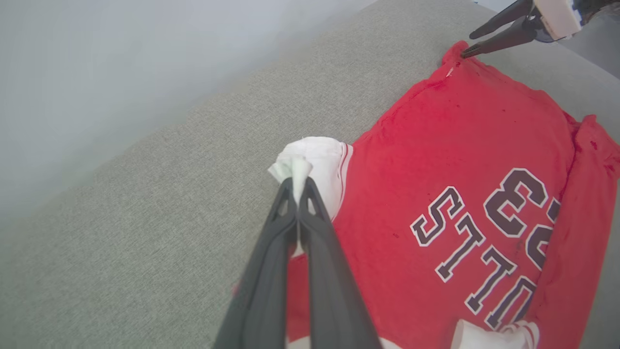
Operator: Depth to the point at [348, 61], please. In cm, please. Leave out the unit.
Robot: 34.8
Operator: Depth to the point at [434, 186], please. In cm, please. Leave out the unit.
Robot: 24.0
Operator: Depth to the point at [421, 109], please. In cm, please. Leave out the unit.
Robot: 29.0
Operator: Depth to the point at [478, 194], please. In cm, please. Leave out the unit.
Robot: 23.7
